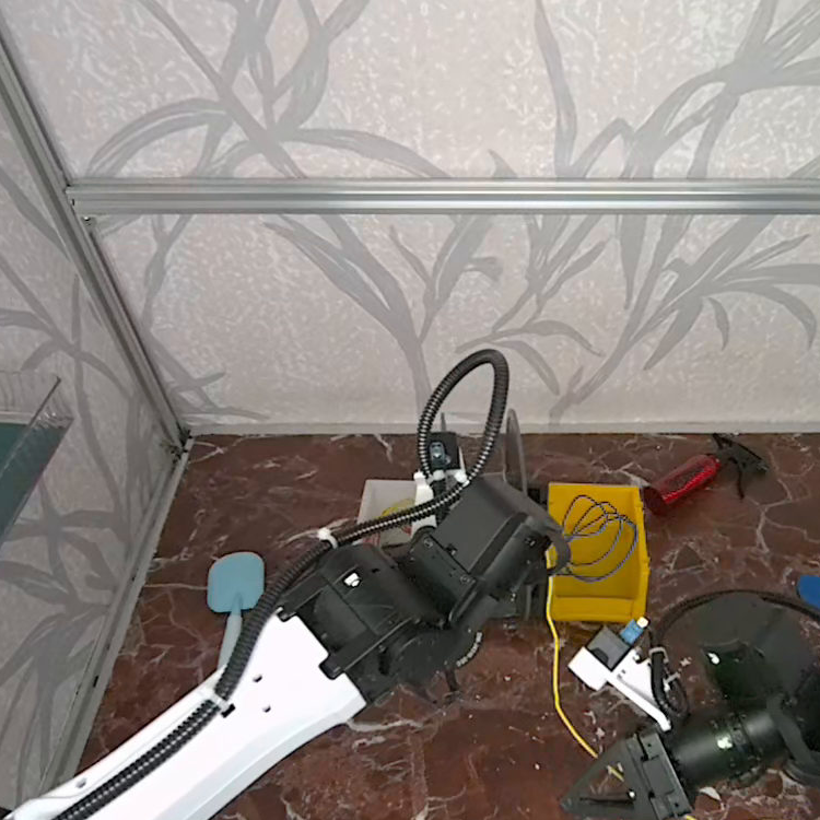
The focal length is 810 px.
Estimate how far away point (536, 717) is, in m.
0.946
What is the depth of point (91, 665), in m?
1.039
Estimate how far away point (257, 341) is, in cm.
115.1
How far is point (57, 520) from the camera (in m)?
0.988
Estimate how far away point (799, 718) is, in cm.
55.6
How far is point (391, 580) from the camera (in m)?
0.472
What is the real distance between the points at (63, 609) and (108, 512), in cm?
16.0
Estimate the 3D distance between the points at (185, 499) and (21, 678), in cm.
32.8
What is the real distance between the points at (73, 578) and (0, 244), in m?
0.404
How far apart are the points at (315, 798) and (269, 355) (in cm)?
62.9
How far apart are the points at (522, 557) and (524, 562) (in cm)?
0.4
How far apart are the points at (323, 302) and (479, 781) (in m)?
0.663
